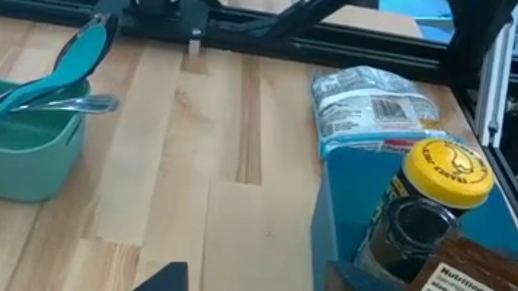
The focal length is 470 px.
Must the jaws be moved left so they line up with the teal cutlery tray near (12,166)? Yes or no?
yes
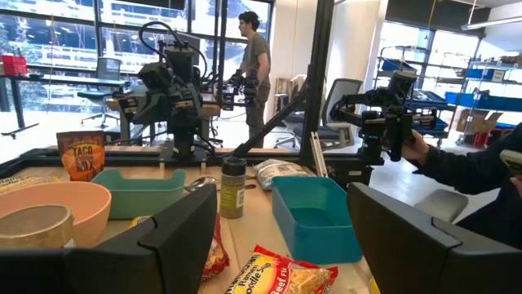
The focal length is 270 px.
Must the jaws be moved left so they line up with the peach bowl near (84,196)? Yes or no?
yes
